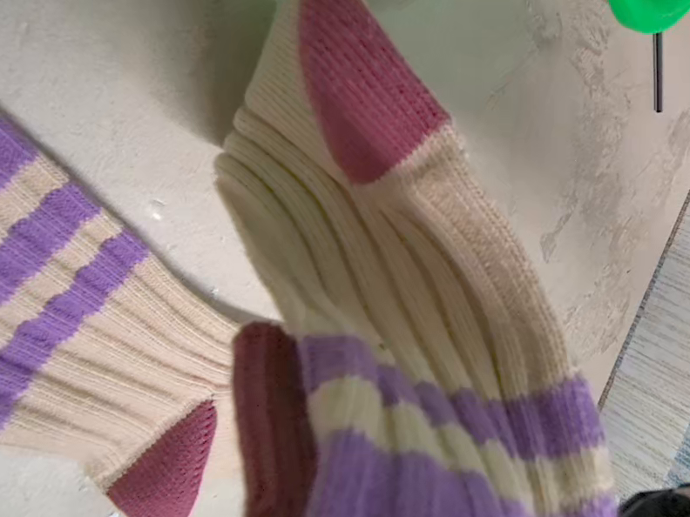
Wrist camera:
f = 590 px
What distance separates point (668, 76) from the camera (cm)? about 45.9 cm
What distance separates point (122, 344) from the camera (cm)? about 23.2 cm
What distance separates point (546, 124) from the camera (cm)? about 35.6 cm
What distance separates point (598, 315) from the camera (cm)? about 54.4 cm
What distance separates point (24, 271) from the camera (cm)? about 20.3 cm
